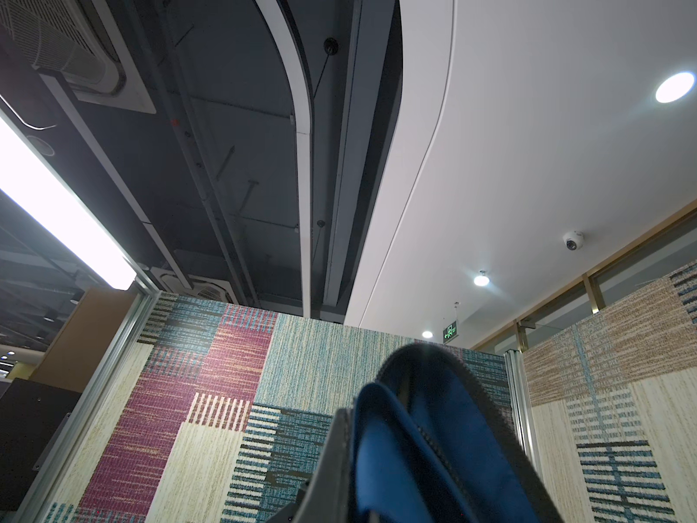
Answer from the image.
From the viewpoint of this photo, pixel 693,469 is 40.7 centimeters away.
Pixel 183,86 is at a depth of 194.5 centimeters.
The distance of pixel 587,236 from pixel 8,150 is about 257.2 centimeters.
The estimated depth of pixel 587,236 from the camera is 193.4 centimeters.
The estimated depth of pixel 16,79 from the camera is 30.6 centimeters.
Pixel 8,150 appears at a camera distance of 41.7 centimeters.
